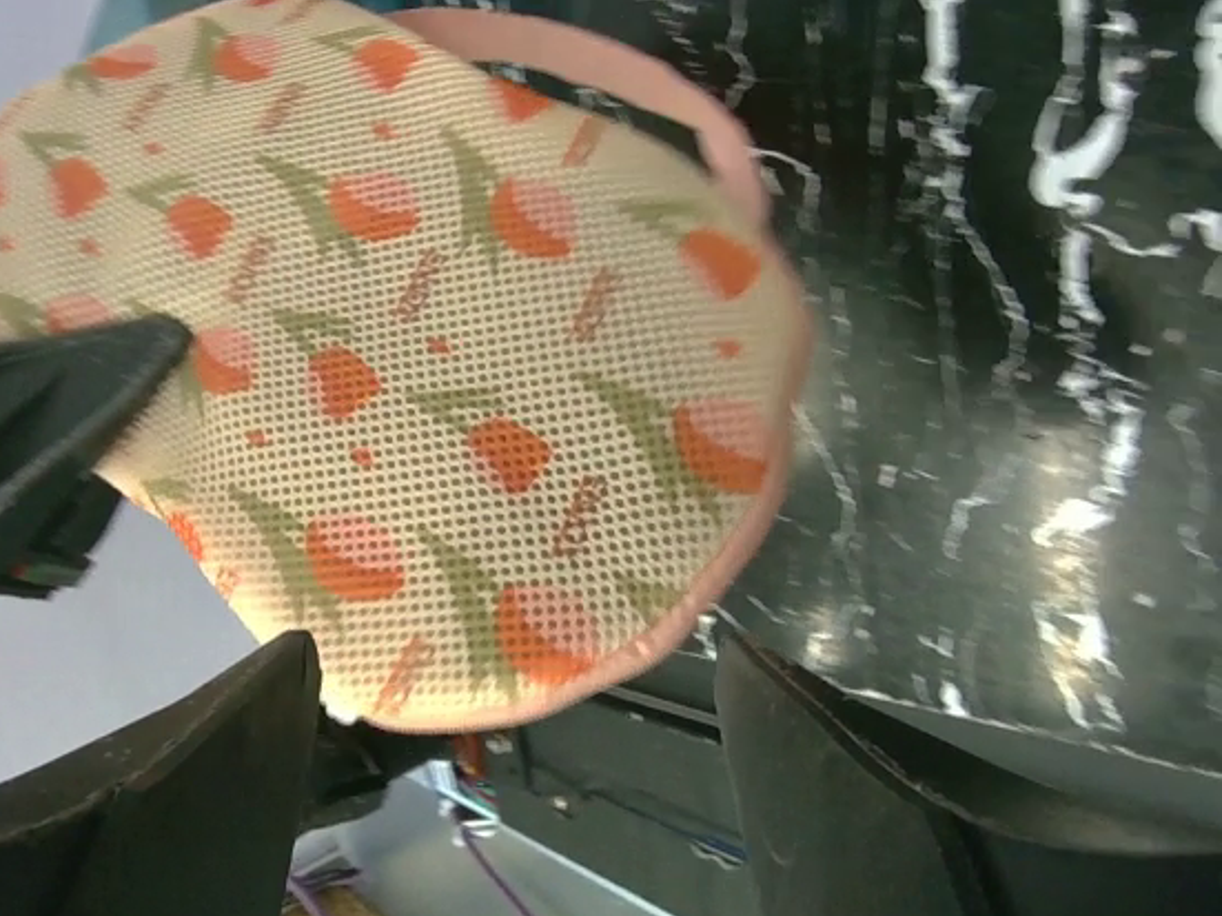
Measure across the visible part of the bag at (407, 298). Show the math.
Physical size ≈ 21.6 cm
Endpoints: (183, 539), (637, 53)
Size in pixels = √((637 - 183)² + (539 - 53)²) = 665 px
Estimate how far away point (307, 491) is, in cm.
23.8
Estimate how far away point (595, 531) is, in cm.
22.6
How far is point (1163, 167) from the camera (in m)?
0.23
